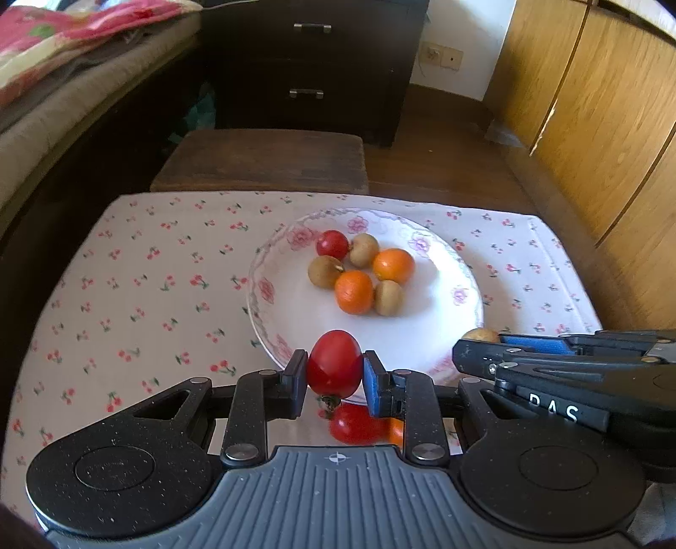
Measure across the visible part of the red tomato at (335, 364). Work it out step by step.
Actual size ≈ 3.2 cm
Edge pixels: (330, 395), (342, 330)
Size in the image = √((342 - 330)² + (395 - 330)²) = 66 px
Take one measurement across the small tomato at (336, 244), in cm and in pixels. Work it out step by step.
Actual size ≈ 2.8 cm
Edge pixels: (317, 239), (348, 248)
Size in the image = √((348 - 317)² + (248 - 239)²) = 32 px
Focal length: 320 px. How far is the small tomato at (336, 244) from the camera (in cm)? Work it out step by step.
Depth = focal length · actual size / size in the image = 320 · 2.8 / 32 = 28.0 cm
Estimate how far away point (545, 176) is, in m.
0.80
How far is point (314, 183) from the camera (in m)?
0.37
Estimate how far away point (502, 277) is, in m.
0.31
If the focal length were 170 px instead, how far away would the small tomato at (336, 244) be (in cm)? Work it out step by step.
Depth = focal length · actual size / size in the image = 170 · 2.8 / 32 = 14.9 cm
